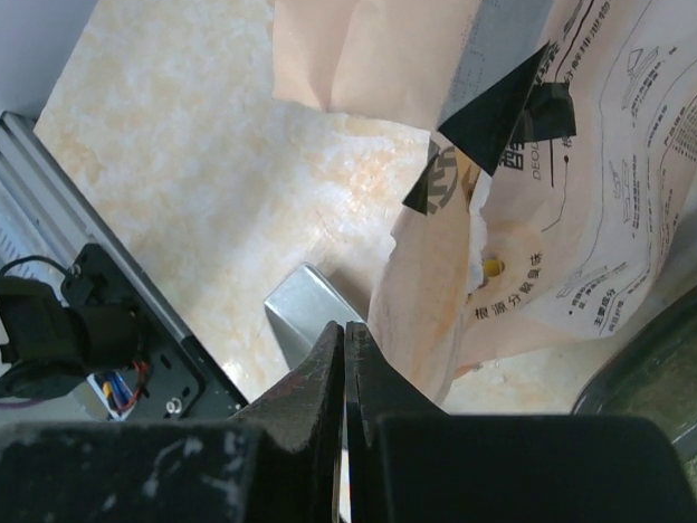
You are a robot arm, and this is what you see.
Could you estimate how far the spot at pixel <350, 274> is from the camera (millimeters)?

374 millimeters

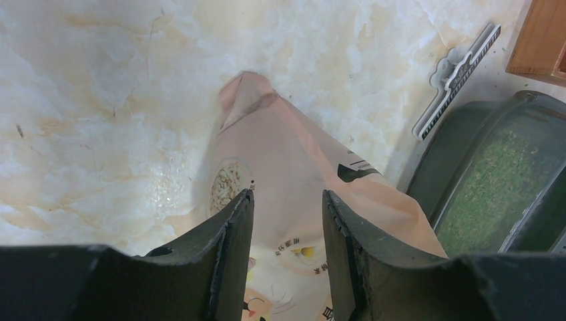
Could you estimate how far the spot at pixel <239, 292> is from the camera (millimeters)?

103 millimeters

